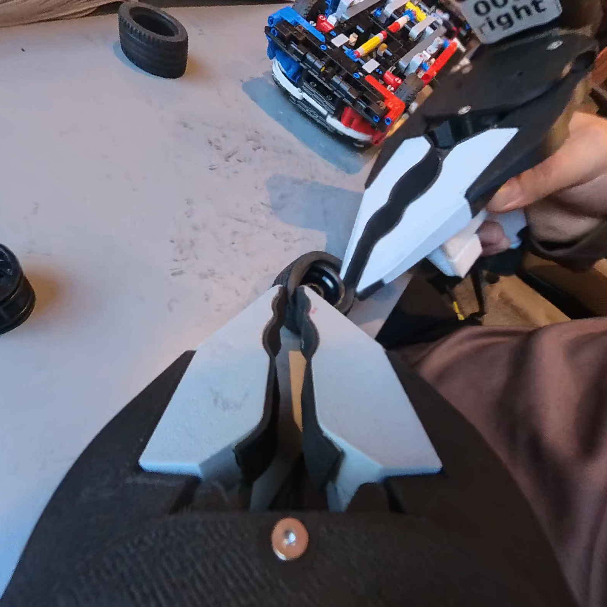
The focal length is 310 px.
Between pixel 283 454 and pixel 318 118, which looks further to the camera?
pixel 318 118

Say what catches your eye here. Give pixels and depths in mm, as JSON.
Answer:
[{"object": "grey table", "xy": [104, 161], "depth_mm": 170}, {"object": "black rubber tyre", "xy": [299, 265], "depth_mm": 156}, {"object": "partly built lego car", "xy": [355, 62], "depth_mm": 262}, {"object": "loose tyre", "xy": [153, 40], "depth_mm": 211}, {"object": "brown sleeve", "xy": [522, 433], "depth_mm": 141}]

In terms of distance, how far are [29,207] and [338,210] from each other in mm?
182

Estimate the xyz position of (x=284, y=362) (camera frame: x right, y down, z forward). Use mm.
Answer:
(-10, 31, 154)

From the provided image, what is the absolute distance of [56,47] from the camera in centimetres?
19.8

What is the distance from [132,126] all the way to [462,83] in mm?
196

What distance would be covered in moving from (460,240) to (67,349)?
0.193 metres

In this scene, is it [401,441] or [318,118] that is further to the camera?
[318,118]

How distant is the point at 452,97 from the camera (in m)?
0.188

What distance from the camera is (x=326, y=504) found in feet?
0.408

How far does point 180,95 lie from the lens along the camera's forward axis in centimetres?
22.7

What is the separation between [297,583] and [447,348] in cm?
18.8

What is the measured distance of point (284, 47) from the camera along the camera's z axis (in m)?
0.244

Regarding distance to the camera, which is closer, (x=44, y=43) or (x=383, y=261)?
(x=383, y=261)

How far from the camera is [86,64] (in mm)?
201

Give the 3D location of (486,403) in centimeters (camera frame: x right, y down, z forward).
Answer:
(9.6, 5.4, 16.3)

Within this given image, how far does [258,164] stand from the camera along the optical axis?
0.739ft

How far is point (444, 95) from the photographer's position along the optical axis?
19.3cm
